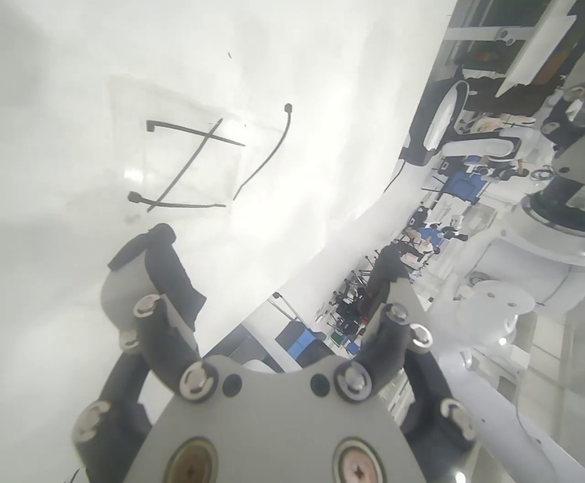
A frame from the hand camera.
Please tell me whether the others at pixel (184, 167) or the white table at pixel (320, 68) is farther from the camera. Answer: white table
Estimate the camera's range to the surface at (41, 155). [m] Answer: 0.103
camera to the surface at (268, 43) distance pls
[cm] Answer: 15.1
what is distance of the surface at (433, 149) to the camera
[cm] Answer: 196.2
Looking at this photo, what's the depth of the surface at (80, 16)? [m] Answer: 0.090
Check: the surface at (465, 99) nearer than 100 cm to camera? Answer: no
